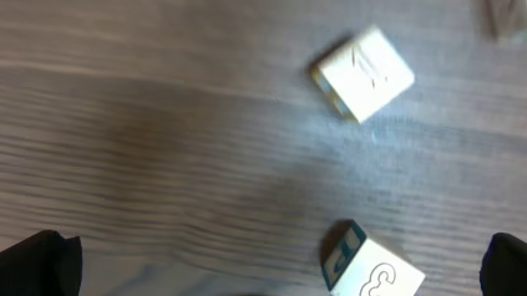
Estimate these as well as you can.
Centering the claw on the yellow-sided cube near 361,75 means moving it 4 cm right and 1 cm up.
Measured along the approach axis, the fingertips are short of the yellow-sided cube near 361,75 by 9 cm.
